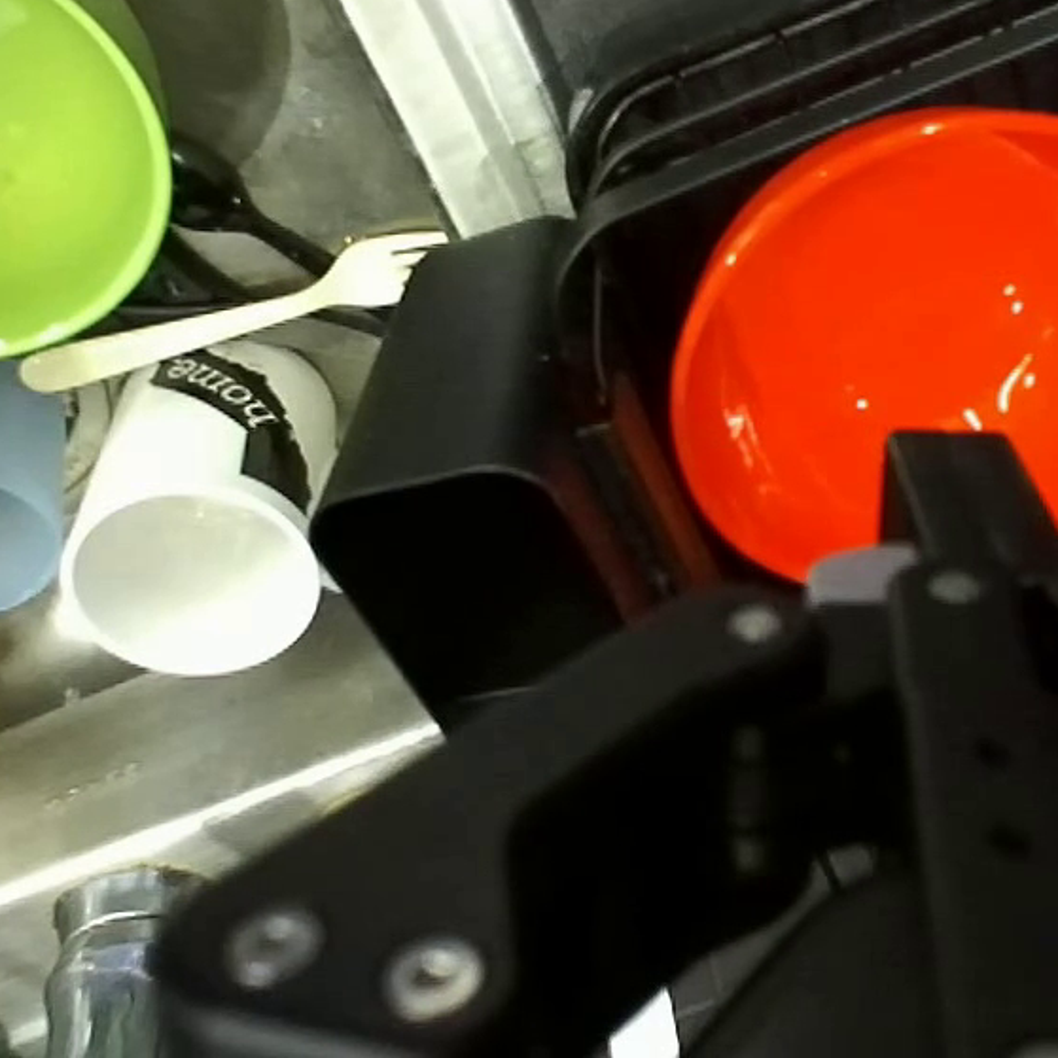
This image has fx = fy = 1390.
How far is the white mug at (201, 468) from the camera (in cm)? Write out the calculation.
Actual size: about 12.6 cm
Opposite edges: (181, 672), (214, 346)
Size in pixels = sqrt((214 - 181)^2 + (672 - 346)^2) = 328 px
Distance from the camera = focal length * actual size / size in pixels = 1390 * 12.6 / 328 = 53.4 cm
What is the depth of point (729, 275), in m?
0.316
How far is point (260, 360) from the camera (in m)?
0.552
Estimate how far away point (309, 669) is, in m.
0.572
